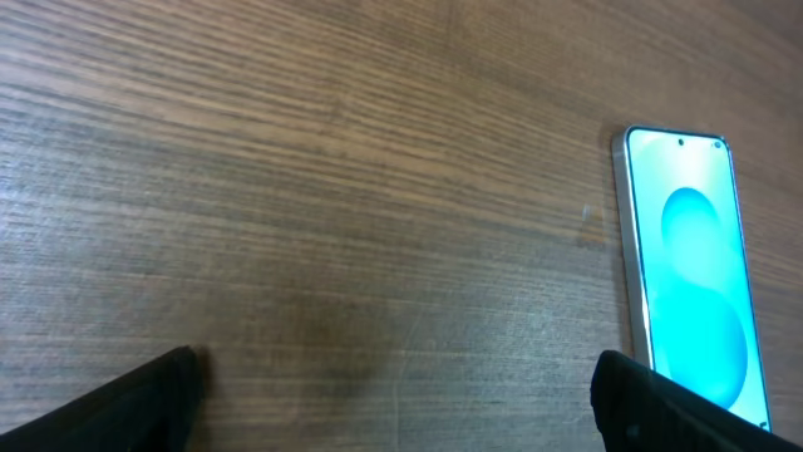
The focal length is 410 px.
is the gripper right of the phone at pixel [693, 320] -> No.
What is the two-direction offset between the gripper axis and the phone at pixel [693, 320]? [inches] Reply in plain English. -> To line the gripper up with the phone at pixel [693, 320] in its own frame, it should move 4.8 inches to the right and 1.4 inches down.
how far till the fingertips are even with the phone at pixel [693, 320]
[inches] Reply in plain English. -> The axial distance from the jaws to the phone at pixel [693, 320] is 2.4 inches.
